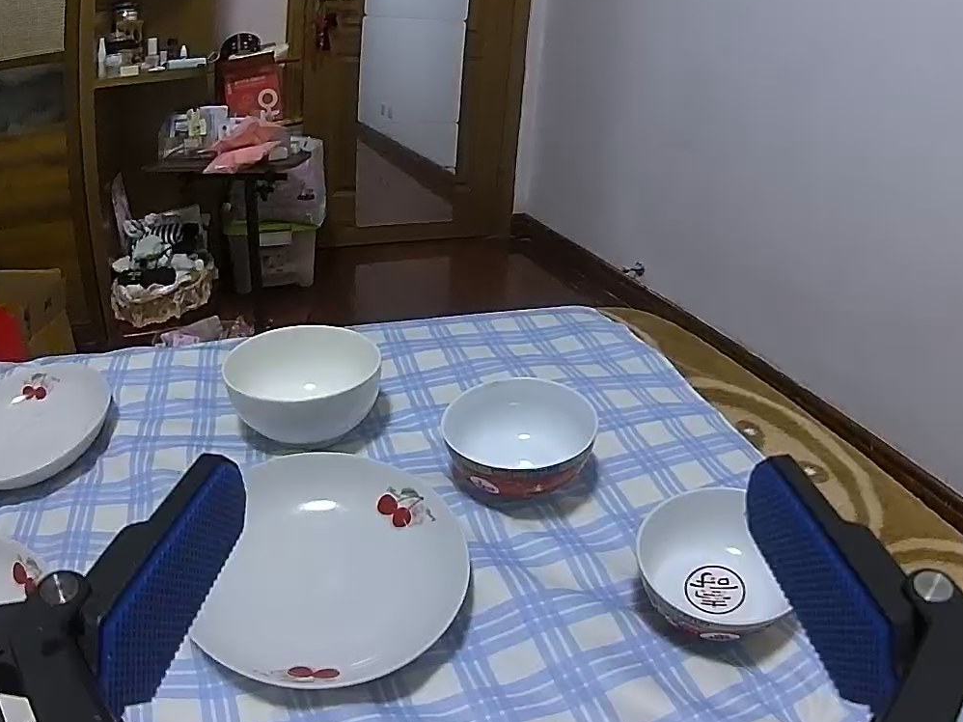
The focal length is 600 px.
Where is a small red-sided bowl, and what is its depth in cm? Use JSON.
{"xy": [517, 437], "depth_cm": 46.0}
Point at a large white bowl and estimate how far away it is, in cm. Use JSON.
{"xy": [704, 572], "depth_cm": 34.2}
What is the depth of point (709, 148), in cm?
150.2
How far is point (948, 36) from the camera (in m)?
0.838
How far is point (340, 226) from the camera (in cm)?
216.9
